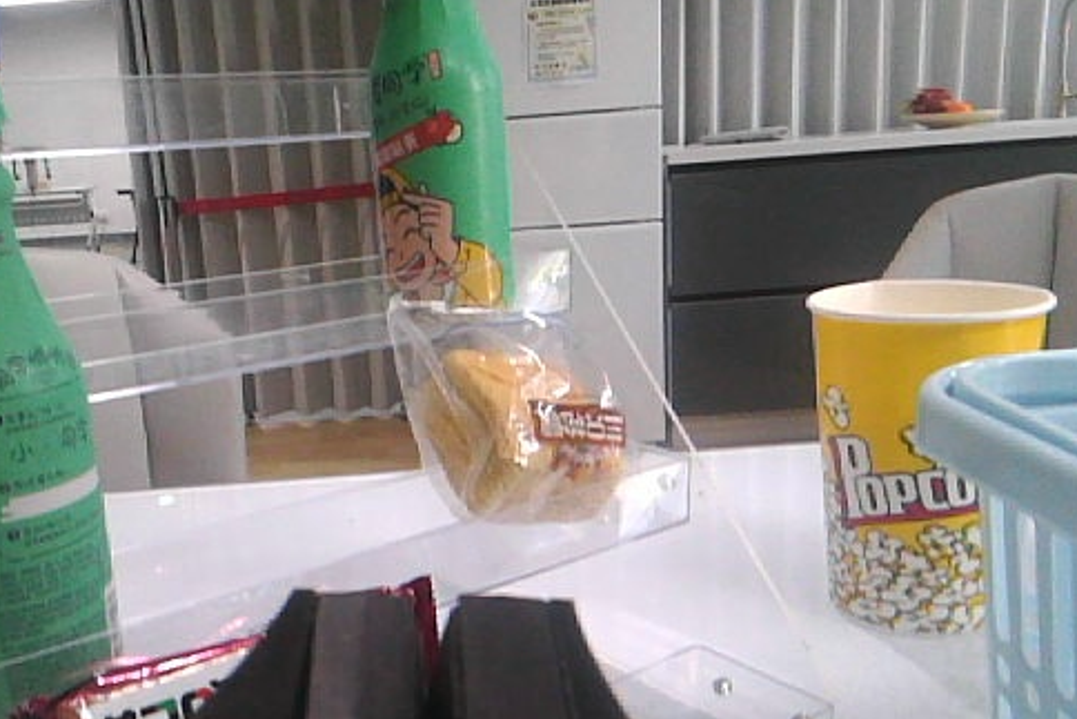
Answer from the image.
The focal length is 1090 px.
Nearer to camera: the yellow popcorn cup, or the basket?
basket

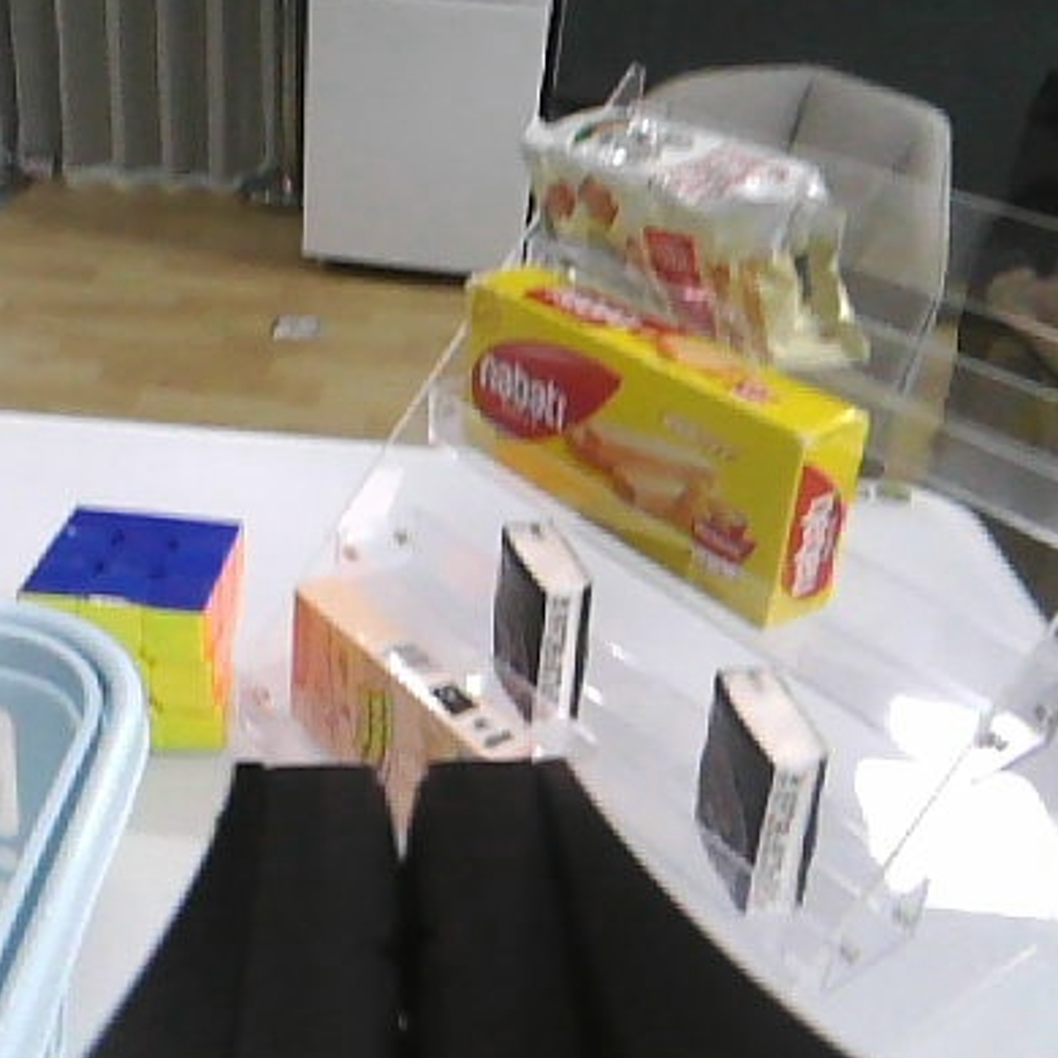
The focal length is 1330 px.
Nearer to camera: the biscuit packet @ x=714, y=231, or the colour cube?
biscuit packet

